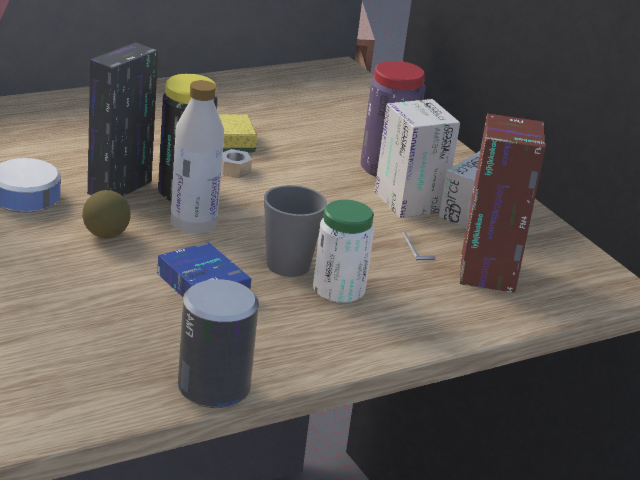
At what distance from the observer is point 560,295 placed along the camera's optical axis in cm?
161.9

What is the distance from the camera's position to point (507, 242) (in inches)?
62.26

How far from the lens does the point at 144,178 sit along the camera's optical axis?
5.709 feet

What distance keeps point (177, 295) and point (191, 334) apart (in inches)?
8.40

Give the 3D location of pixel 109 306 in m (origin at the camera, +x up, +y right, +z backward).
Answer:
(-0.073, -0.231, -1.497)

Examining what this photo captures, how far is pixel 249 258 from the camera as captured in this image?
63.68 inches

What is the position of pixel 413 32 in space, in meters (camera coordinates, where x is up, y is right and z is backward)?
(0.341, 0.154, -2.242)

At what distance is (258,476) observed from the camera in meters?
2.58

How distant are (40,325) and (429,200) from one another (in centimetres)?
54.8

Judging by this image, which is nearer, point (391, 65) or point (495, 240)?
point (495, 240)

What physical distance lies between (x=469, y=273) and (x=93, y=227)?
0.44 metres

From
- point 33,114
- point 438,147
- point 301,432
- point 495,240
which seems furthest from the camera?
point 301,432

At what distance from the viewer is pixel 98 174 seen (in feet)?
5.53

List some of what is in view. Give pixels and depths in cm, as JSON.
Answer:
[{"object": "bottle", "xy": [197, 162], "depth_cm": 160.7}]

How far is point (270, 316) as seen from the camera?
1.51 metres

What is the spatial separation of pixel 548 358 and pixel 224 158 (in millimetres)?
615

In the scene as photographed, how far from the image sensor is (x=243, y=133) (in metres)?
1.85

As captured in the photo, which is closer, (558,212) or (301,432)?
(558,212)
